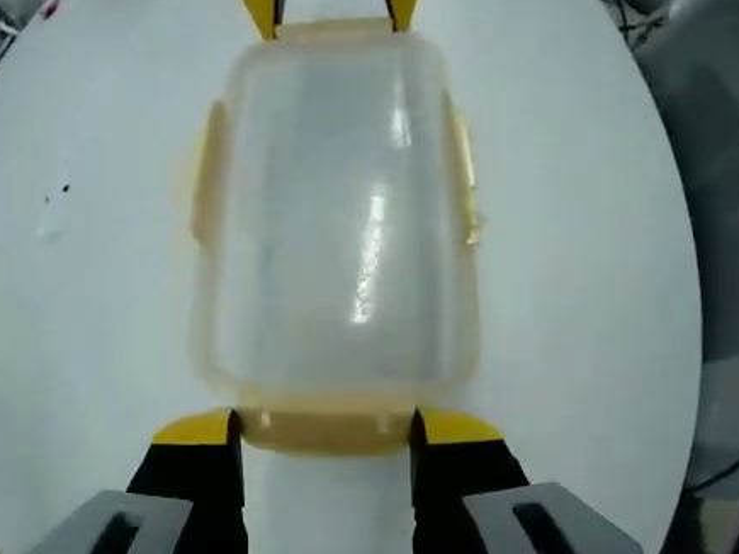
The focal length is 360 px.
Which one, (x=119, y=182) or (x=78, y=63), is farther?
(x=78, y=63)

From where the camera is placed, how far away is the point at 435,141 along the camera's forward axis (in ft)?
0.618

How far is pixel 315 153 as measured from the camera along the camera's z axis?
0.185 m

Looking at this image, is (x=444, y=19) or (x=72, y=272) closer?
(x=72, y=272)

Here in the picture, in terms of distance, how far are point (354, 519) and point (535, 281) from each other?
0.188 m

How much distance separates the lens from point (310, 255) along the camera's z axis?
0.182m

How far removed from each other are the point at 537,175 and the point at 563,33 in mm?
193

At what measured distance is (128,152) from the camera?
260mm

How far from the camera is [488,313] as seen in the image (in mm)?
215

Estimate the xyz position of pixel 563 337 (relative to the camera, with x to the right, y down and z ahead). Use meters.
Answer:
(0.126, 0.041, 0.208)

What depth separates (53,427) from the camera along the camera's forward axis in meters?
0.204

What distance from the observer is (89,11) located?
1.178 ft

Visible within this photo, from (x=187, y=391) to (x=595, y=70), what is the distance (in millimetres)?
439

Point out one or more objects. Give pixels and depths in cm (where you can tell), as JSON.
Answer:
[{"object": "clear rectangular plastic food container", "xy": [337, 235]}, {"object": "round white table", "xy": [80, 310], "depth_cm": 22.8}]

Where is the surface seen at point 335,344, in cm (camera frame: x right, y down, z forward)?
(-1.6, 3.3, 17.5)

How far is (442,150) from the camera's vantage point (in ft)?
0.621

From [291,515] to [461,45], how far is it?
387 millimetres

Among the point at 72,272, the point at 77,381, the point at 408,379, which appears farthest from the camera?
the point at 72,272
